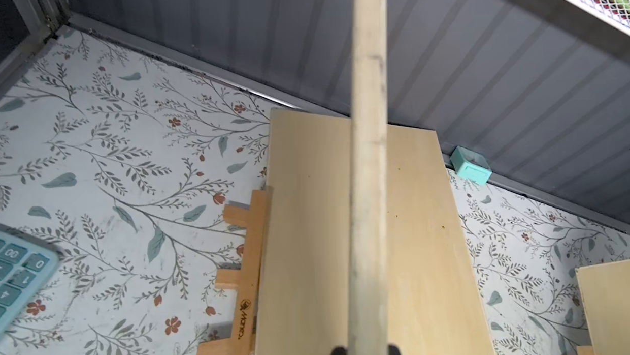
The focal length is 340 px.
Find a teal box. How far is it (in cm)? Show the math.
Location: (472, 168)
Opposite edges: (450, 157), (491, 174)
Apparent size = √((491 − 450)² + (174 − 157)²) = 44 px
Actual size ≈ 7.6 cm
Depth = focal length × actual size / apparent size = 340 × 7.6 / 44 = 58.7 cm
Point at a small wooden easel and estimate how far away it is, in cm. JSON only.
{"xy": [232, 349], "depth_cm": 34.5}
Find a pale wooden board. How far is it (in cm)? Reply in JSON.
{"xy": [439, 327], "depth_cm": 42.1}
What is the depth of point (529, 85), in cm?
51.6
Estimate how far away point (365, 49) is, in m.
0.081
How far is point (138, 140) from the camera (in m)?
0.457
